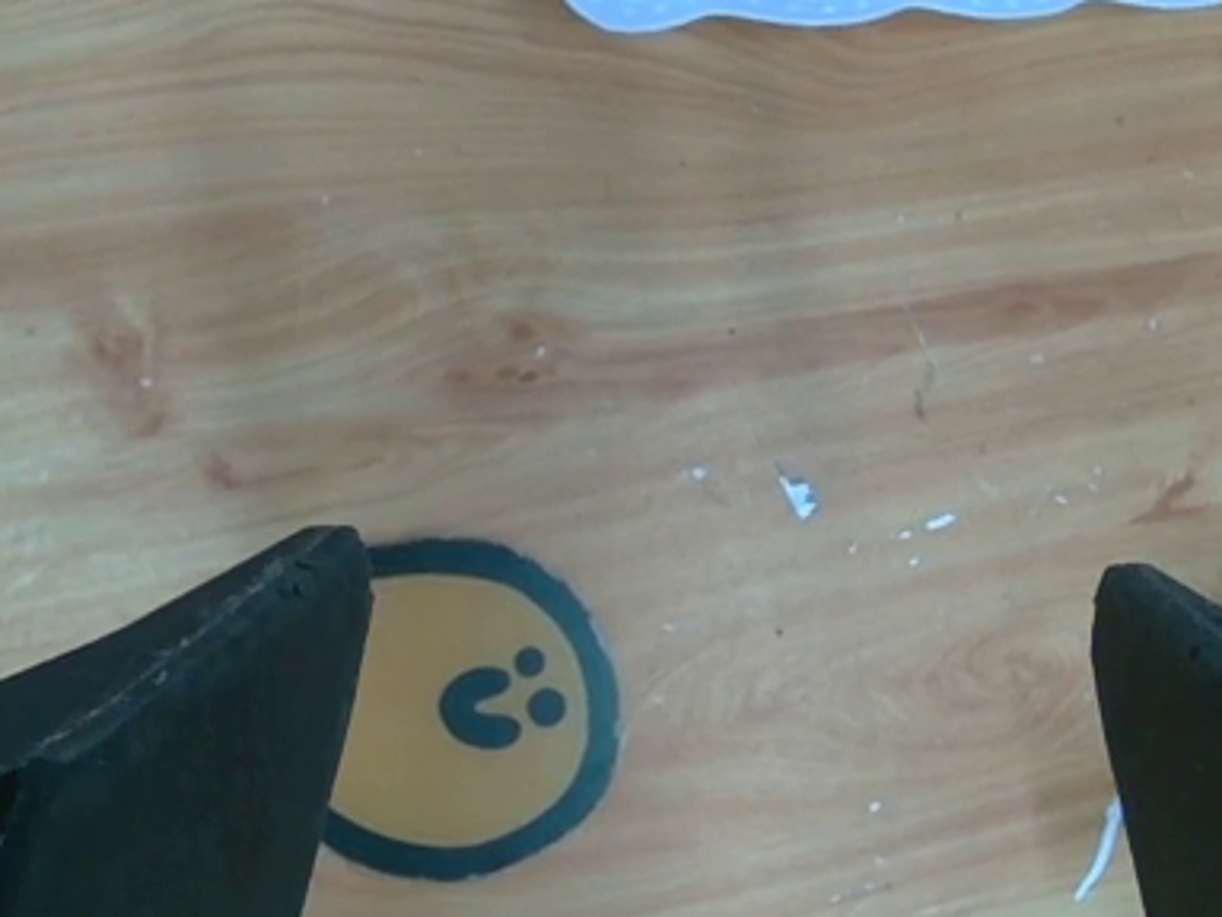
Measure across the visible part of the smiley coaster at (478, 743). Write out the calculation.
Real size ≈ 8.0 cm
Edge pixels: (456, 876), (511, 552)
Size in pixels = √((511 - 456)² + (876 - 552)²) = 329 px
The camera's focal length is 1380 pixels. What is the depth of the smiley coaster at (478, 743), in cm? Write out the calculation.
Distance = focal length · real size / size in pixels = 1380 · 8.0 / 329 = 33.6 cm
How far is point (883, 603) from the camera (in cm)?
37.2
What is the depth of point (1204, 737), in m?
0.11
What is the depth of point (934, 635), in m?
0.38
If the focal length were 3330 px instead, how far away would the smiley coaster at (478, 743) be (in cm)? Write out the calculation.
Distance = focal length · real size / size in pixels = 3330 · 8.0 / 329 = 81.0 cm
